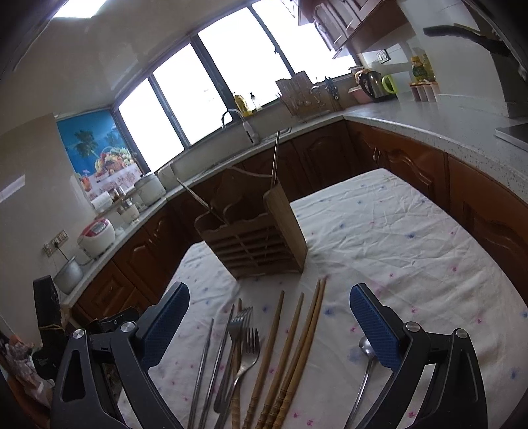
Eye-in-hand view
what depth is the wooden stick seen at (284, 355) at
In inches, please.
8.0 inches or so.
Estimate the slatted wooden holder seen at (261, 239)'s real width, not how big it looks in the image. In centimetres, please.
15.3 centimetres wide.
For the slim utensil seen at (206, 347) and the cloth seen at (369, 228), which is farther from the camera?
The farther one is the cloth.
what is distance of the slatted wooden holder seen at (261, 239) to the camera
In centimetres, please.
Somewhere near 30.1 centimetres.
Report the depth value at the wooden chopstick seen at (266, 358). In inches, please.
Roughly 8.3 inches from the viewpoint.
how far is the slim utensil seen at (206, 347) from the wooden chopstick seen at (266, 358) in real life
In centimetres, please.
11.0 centimetres or so.
